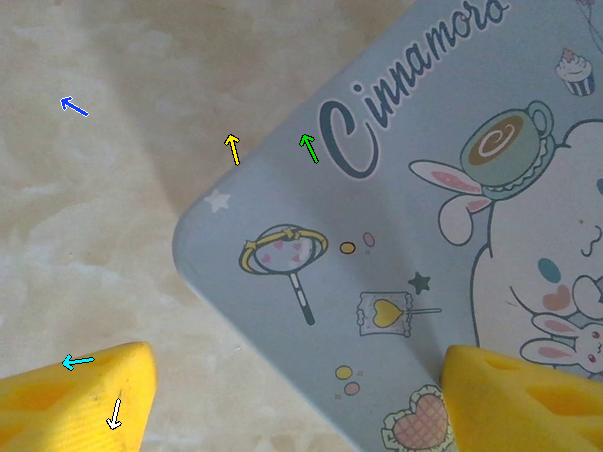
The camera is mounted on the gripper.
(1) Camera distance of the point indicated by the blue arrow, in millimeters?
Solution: 167 mm.
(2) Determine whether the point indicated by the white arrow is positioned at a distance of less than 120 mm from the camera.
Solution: Yes.
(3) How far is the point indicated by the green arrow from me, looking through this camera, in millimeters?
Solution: 100 mm.
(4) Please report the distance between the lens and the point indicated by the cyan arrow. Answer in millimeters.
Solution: 79 mm.
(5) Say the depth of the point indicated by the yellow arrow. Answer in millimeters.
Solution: 176 mm.
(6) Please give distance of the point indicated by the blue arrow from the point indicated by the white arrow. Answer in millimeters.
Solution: 152 mm.
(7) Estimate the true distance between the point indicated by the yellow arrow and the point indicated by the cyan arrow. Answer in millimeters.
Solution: 123 mm.
